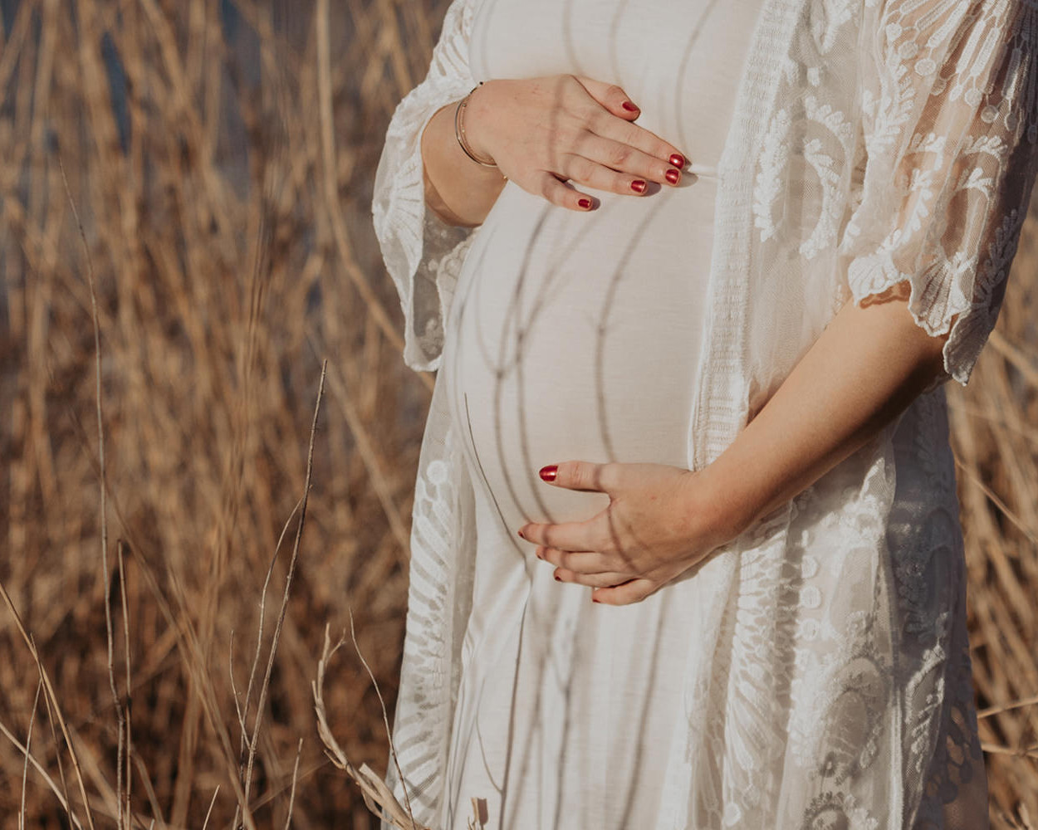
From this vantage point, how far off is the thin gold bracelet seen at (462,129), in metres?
1.33
